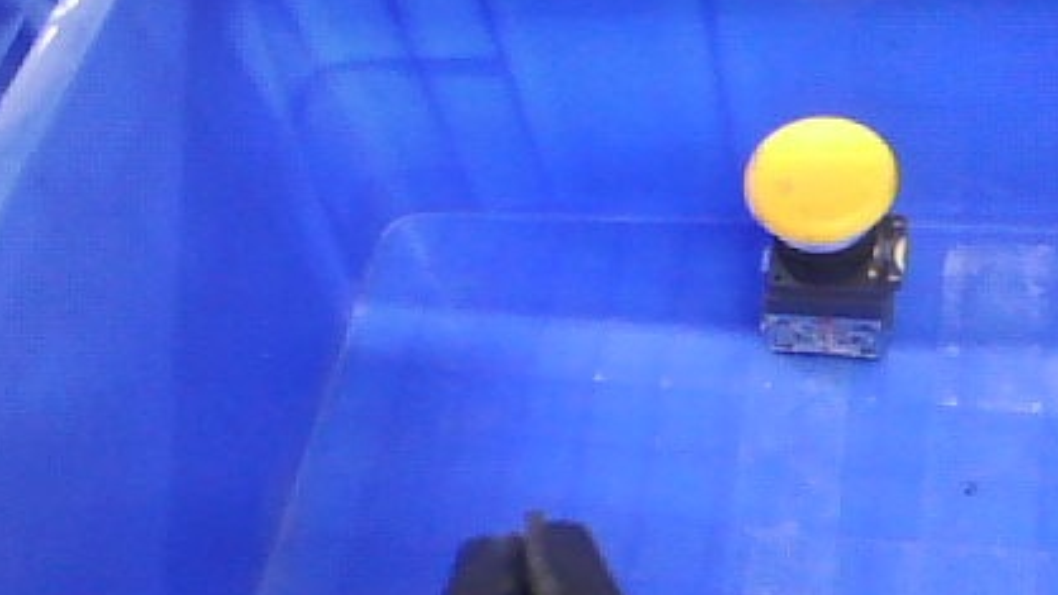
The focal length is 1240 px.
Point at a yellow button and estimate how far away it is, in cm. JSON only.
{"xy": [823, 175], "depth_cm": 30.9}
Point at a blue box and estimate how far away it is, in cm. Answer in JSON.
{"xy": [340, 256], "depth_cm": 40.5}
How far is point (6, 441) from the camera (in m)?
0.259
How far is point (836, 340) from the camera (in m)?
0.356
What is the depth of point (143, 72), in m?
0.300
